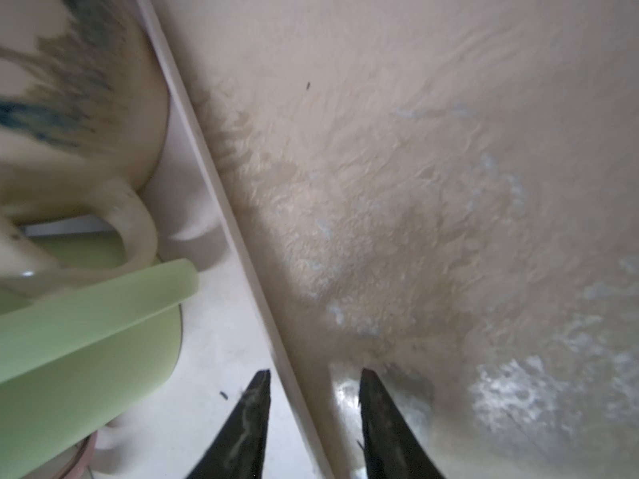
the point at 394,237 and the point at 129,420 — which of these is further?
the point at 129,420

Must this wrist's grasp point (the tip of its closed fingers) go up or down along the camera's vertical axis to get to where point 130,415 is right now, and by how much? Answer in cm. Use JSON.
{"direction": "down", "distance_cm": 3.9}

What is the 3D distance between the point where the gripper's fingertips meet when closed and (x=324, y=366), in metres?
0.01

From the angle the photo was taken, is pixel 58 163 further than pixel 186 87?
No

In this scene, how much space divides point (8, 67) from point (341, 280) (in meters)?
0.11

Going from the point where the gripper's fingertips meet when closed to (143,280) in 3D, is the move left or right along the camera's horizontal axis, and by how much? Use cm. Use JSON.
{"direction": "left", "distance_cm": 5.0}

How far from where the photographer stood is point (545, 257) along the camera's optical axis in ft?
0.28

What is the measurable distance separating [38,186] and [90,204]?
0.73 inches

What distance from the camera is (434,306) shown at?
9.6 centimetres

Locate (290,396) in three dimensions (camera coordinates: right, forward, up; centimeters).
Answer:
(-1.2, 10.8, -5.9)

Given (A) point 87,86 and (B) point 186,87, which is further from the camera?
(B) point 186,87

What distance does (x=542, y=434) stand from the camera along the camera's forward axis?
8.9 centimetres

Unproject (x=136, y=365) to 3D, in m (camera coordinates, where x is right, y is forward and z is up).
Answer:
(-0.071, 0.104, -0.046)

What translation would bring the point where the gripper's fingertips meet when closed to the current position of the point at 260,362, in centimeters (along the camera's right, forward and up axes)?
(-2.3, 2.0, 0.0)

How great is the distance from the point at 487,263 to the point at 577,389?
0.04 m

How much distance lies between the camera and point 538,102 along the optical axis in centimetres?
8.2

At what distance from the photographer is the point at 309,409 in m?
0.11

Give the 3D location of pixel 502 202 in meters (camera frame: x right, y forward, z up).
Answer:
(0.058, 0.087, 0.011)

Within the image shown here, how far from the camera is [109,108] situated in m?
0.09

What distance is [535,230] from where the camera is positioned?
8.5 cm

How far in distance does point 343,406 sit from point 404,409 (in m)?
0.02

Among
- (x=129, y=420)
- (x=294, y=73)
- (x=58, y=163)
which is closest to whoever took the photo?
(x=58, y=163)

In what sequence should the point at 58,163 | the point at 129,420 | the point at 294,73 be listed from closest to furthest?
the point at 58,163 → the point at 294,73 → the point at 129,420

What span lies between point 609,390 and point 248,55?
0.541ft

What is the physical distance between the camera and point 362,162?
100 mm

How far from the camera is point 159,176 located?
125 mm

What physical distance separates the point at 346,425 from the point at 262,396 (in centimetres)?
4.7
